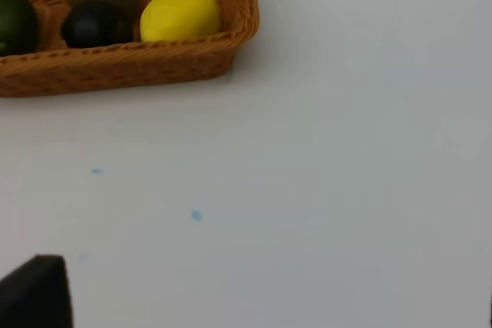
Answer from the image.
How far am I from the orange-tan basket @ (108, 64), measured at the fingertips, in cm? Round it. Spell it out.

forty-one centimetres

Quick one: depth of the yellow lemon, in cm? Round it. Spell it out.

fifty-two centimetres

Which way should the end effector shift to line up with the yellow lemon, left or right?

left

